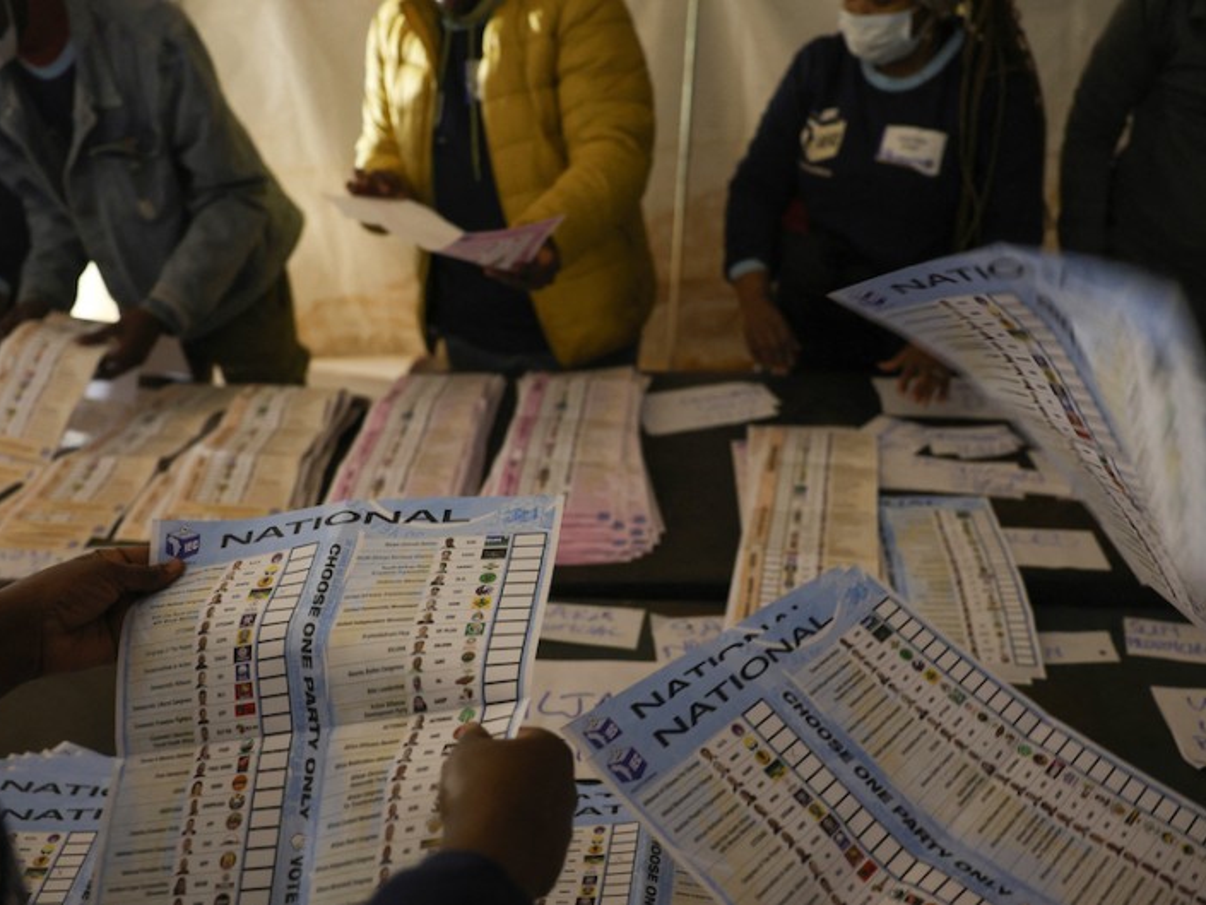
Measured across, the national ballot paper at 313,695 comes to 0.3 meters.
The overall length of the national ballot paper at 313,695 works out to 0.5 meters.
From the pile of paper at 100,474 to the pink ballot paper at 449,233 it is 0.6 meters.
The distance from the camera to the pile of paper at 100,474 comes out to 1.6 meters.
